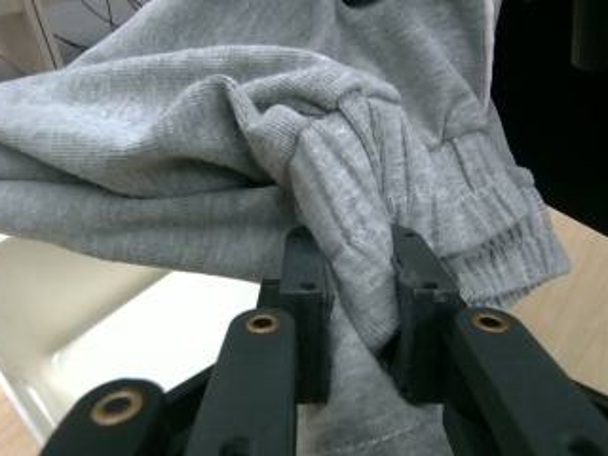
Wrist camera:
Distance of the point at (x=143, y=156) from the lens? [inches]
3.9
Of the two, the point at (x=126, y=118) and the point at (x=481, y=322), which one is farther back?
point at (x=126, y=118)
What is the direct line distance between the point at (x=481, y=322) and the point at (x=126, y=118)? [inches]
4.1
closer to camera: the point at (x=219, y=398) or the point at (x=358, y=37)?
point at (x=219, y=398)
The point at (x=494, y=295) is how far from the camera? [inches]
4.7
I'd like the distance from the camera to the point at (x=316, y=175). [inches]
3.7
